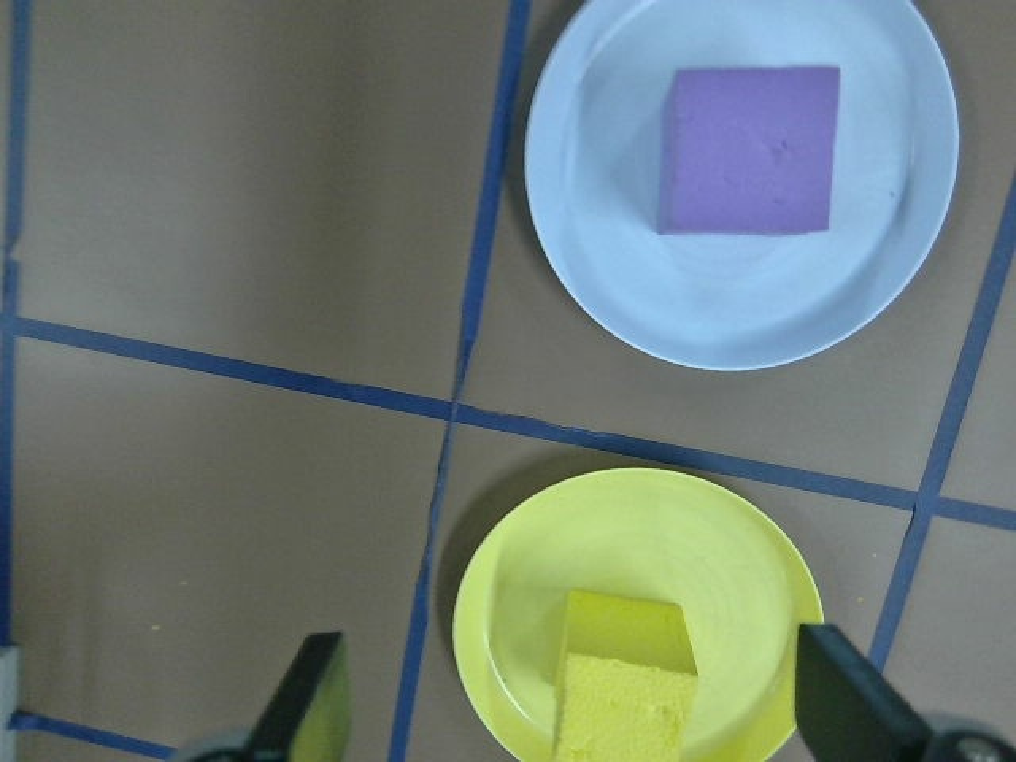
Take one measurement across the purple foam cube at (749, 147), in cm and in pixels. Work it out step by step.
Actual size: about 6.0 cm
Edges: (749, 69), (749, 232)
Size in the image = 232 - 69 = 163 px
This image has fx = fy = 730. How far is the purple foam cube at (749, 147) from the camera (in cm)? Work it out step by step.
Distance from the camera = focal length * actual size / size in the image = 730 * 6.0 / 163 = 26.9 cm
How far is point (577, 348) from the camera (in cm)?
36.7
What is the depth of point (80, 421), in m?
0.396
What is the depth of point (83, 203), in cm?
37.2
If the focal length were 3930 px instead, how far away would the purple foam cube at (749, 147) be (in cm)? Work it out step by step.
Distance from the camera = focal length * actual size / size in the image = 3930 * 6.0 / 163 = 144.7 cm
